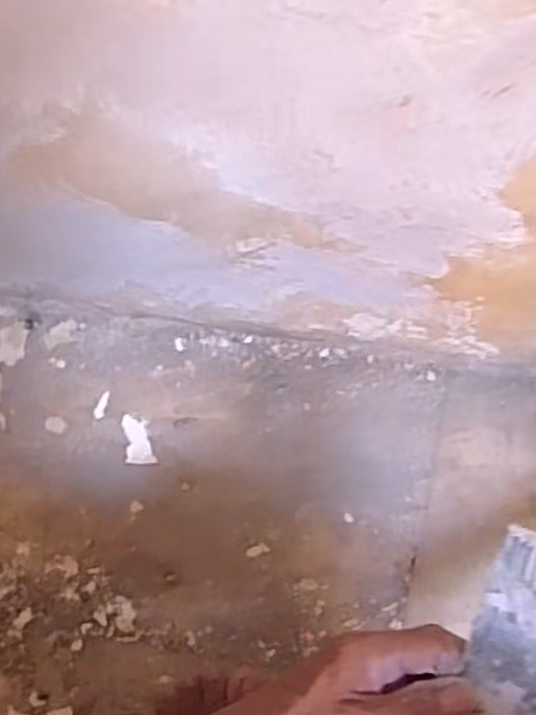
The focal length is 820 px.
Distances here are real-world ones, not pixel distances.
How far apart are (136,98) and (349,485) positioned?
1.039 feet

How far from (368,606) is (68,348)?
1.003 ft

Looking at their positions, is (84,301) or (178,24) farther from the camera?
(84,301)

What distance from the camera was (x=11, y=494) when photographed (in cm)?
63.0

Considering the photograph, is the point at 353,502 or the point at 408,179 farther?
the point at 353,502

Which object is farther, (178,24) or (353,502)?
(353,502)

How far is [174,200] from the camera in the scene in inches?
19.20

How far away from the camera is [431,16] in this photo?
12.14 inches

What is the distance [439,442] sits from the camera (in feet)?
1.982

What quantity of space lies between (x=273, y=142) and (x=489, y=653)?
10.18 inches

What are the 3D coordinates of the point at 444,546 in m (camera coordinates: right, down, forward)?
(0.130, 0.141, 0.581)

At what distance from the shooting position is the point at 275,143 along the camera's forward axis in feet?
1.333

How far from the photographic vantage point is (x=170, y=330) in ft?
2.162

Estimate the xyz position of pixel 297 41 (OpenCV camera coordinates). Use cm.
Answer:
(1.2, -11.3, 33.4)

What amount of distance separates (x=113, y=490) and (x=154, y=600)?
90 millimetres

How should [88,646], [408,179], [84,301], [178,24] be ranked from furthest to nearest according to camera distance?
1. [84,301]
2. [88,646]
3. [408,179]
4. [178,24]

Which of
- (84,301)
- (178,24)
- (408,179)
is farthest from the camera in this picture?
(84,301)

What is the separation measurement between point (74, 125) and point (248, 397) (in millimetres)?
259

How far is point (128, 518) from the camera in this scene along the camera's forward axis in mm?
613

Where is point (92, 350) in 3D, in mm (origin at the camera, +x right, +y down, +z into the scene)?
(-135, 1, 656)

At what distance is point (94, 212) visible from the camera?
529 mm

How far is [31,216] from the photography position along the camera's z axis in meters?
0.555

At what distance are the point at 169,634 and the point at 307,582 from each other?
0.110 meters
